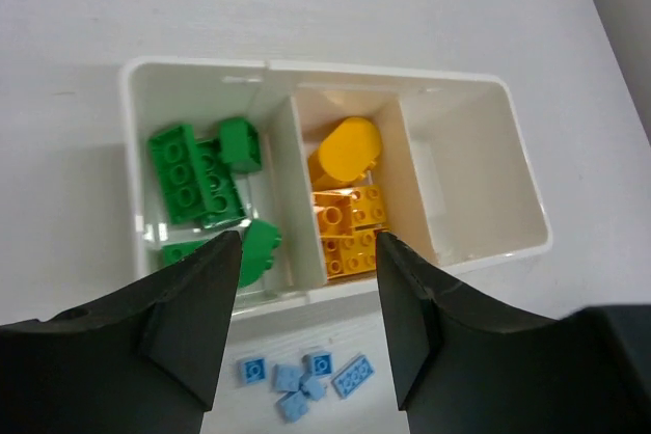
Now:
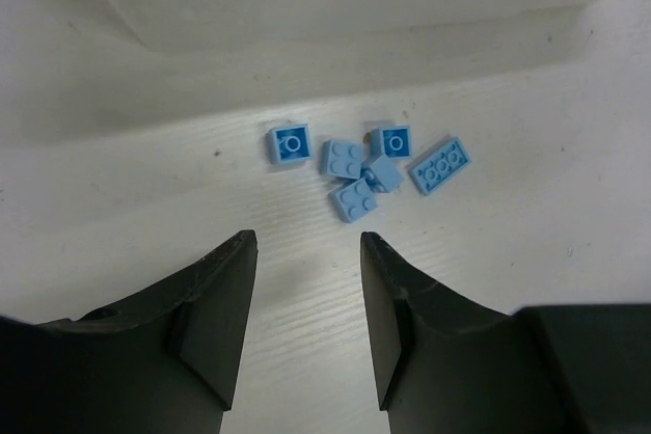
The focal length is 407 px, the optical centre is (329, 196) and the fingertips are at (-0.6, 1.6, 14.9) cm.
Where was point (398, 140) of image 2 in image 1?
[324, 363]
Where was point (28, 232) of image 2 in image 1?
out of view
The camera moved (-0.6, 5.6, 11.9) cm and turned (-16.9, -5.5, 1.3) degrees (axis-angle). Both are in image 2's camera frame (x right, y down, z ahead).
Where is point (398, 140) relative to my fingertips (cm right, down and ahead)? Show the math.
Match in image 1: (324, 363)
Lens distortion: small
With the camera's turn undone = (324, 363) rotated by (16.9, 5.5, -1.3) degrees = (365, 234)
Disparity in y = 234 − 140 = 94 px
Pixels from centre = 234 − 196 = 38 px
Depth = (focal length × move down − pixels from centre × move ahead) / disparity = (407 × 5.6 − 38 × 11.9) / 94 = (2279.2 − 452.2) / 94 = 1827 / 94 = 19.4 cm
Right of the camera = (x − centre x) × depth / focal length = (398 − 329) × 19.4 / 407 = 3.3 cm
Down from the camera = (y − centre y) × depth / focal length = (140 − 196) × 19.4 / 407 = -2.7 cm
Offset = (right, down, depth) − fingertips = (3.3, -2.7, 19.4) − (-0.6, 1.6, 14.9) = (3.9, -4.3, 4.5) cm
Is that point where the fingertips would close? no
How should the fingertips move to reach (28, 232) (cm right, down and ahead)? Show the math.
Match in image 1: out of view, so can't triangulate
Estimated depth ≈ 15.3 cm
Right of the camera ≈ -11.5 cm
Down from the camera ≈ 1.3 cm
Offset = (right, down, depth) − fingertips = (-11.5, 1.3, 15.3) − (-0.6, 1.6, 14.9) = (-10.9, -0.3, 0.4) cm
Is that point where the fingertips would close? no
